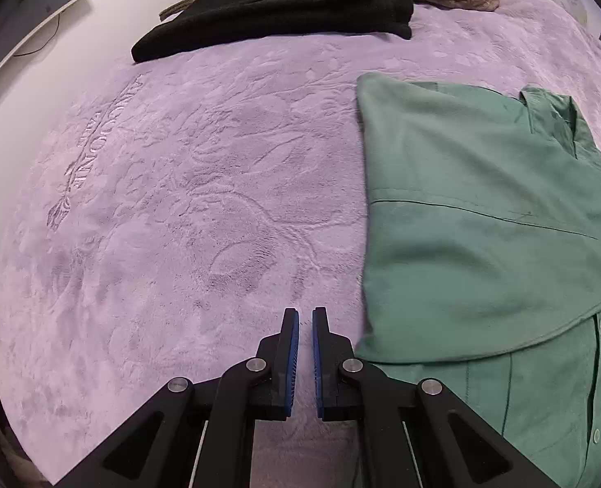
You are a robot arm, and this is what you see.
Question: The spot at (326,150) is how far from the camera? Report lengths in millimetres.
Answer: 169 millimetres

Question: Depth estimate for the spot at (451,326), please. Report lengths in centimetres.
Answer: 10.9 centimetres

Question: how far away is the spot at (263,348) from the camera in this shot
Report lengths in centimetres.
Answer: 8.7 centimetres

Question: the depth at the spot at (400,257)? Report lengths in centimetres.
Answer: 12.7 centimetres

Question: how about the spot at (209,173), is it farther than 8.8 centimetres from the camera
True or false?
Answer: True

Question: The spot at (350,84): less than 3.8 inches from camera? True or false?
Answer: False

